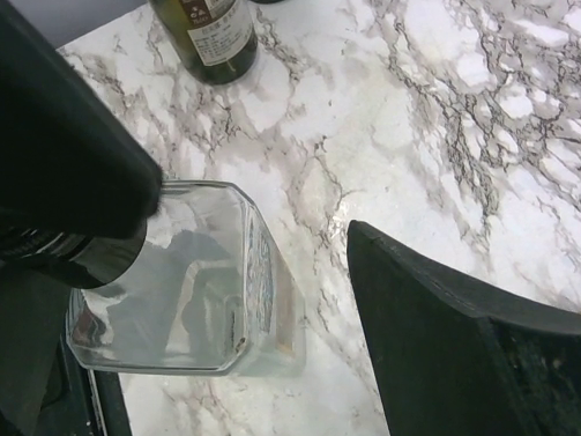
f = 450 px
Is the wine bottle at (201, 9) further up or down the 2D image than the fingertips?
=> Up
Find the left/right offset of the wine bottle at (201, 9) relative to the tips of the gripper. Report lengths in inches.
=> 0.5 inches left
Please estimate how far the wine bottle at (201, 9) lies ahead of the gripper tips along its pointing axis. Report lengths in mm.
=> Around 227 millimetres
